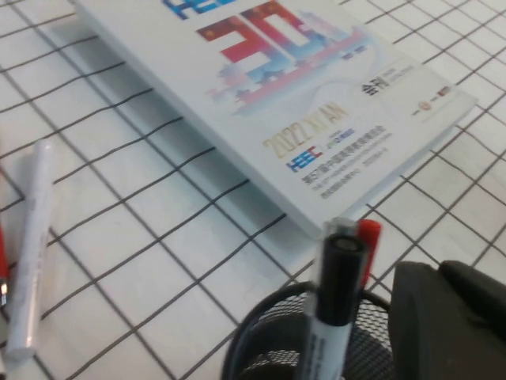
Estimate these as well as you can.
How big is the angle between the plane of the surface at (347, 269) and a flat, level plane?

70°

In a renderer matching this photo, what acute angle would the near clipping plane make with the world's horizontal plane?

39°

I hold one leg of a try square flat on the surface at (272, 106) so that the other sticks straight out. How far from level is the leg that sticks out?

89°

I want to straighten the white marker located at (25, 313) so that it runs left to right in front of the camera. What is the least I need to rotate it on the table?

81°

